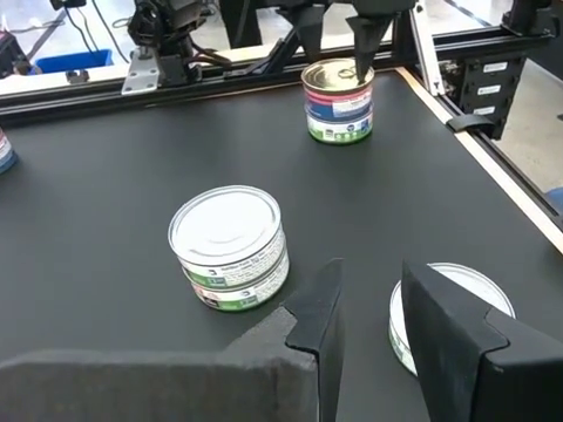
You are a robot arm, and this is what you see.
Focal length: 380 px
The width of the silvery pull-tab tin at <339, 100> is eight centimetres.
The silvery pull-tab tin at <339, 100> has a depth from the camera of forty-three centimetres.
